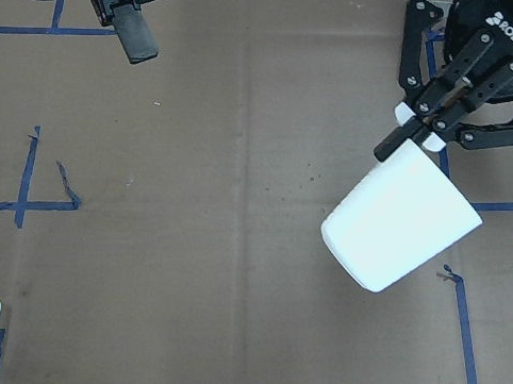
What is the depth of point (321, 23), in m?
0.987
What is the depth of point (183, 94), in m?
0.925
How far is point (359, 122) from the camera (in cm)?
91.2
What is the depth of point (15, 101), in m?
0.906
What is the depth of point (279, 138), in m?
0.899
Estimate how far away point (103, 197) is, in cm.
85.4
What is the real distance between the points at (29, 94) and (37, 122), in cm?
4.1
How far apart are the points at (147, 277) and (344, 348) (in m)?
0.225
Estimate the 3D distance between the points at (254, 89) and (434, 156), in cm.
23.8
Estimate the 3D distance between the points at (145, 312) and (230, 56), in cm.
33.2
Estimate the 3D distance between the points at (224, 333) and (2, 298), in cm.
23.9
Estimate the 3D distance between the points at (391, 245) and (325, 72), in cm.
50.7
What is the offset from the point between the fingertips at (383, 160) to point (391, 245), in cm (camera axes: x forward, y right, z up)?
-2.9, 0.1, -5.0
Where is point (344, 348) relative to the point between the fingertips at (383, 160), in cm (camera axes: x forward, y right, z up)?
29.4, -0.9, -22.3
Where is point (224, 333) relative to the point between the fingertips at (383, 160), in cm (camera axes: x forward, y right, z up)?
29.5, -13.6, -20.8
